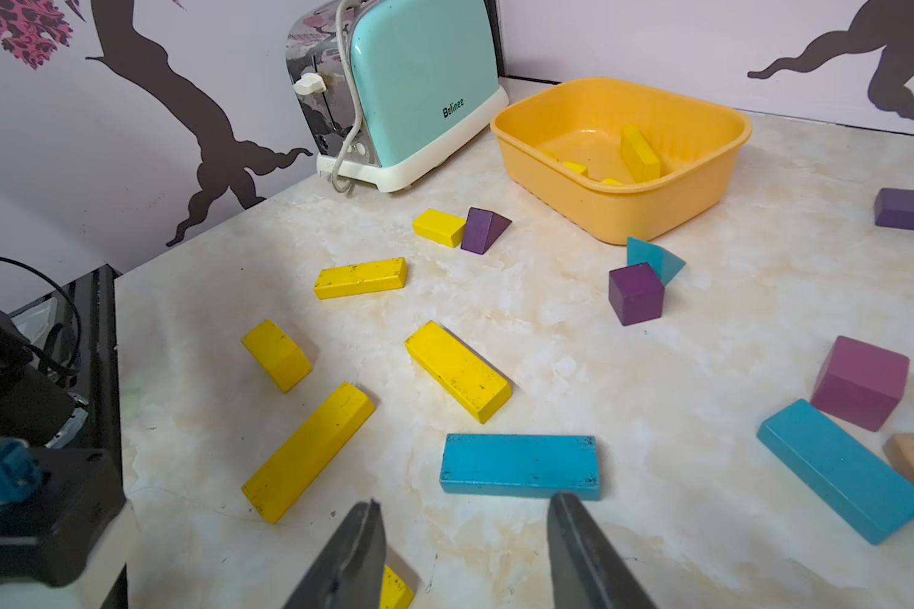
Which way do you tap the yellow bar @ column 376, row 275, left or right in this view, to close the gap between it and the blue bar @ column 530, row 466?
A: left
B: right
B
A box must be placed so both the yellow bar @ column 376, row 275 and the blue bar @ column 530, row 466 are to its left in the image. Which one should it sit just beside, the yellow bar @ column 376, row 275 or the blue bar @ column 530, row 466?
A: the blue bar
B: the yellow bar
A
If someone said the camera shows the yellow block @ column 282, row 478 on the gripper's right, would you disagree or agree?
A: disagree
B: agree
A
If something struck the yellow block @ column 282, row 478 on its right as seen in the photo, would the yellow block @ column 282, row 478 move toward the middle or the edge of the frame?
A: the edge
B: the middle
A
